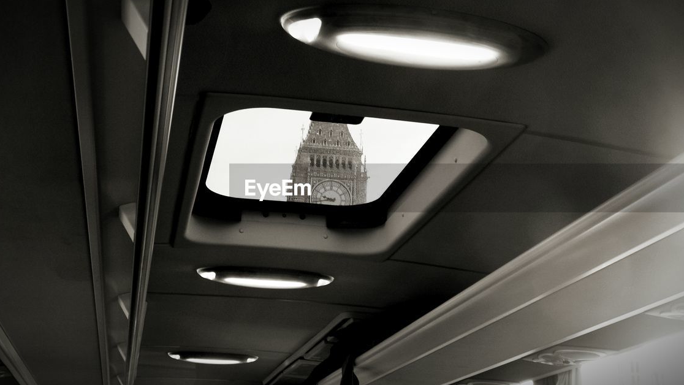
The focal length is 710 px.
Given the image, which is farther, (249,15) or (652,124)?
(652,124)

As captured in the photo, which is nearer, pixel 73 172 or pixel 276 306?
pixel 73 172

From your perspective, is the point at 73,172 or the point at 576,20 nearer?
the point at 576,20

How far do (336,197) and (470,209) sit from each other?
797 millimetres

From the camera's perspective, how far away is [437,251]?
4190 millimetres

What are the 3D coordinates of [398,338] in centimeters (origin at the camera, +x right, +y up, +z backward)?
(38, -99, -482)

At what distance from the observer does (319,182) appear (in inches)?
146

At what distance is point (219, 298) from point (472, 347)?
6.22ft

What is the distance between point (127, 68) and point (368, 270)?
9.88 feet

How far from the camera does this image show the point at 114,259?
11.4 ft

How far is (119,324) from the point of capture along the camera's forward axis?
4821 mm

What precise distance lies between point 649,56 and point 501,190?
1193mm

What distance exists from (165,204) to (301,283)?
1352 mm

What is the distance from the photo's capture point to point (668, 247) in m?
2.66

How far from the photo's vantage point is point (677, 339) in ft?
14.1

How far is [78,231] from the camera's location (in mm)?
3052

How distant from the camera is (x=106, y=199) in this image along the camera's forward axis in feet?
8.79

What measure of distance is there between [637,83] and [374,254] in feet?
6.94

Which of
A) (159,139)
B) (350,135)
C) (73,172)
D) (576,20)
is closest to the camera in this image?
(159,139)

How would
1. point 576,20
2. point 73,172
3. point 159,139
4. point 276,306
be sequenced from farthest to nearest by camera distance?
point 276,306 > point 73,172 > point 576,20 > point 159,139

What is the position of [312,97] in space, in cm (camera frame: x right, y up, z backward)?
(-11, 34, -254)

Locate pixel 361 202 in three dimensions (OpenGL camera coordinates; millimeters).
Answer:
(112, -53, -4004)

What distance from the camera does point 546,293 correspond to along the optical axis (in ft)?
10.9
